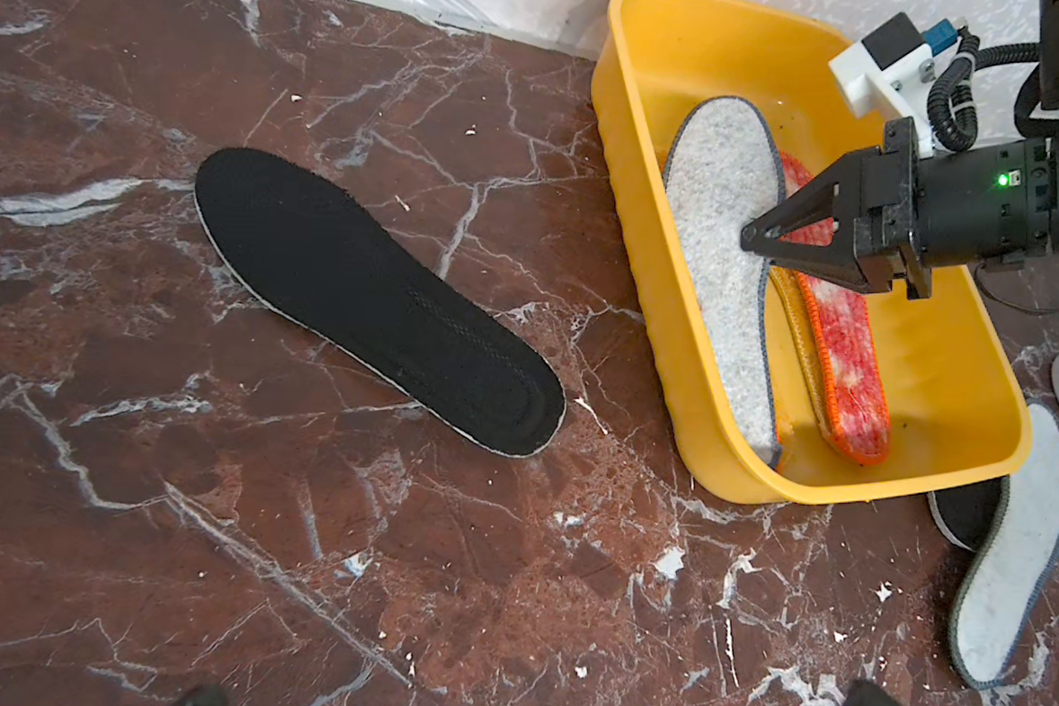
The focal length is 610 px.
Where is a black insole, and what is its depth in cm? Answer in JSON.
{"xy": [299, 238], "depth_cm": 33.3}
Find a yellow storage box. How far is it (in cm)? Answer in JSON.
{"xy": [695, 44], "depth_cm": 47.3}
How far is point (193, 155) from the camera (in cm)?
33.9
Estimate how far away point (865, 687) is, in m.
0.091
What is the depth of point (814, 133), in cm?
52.9
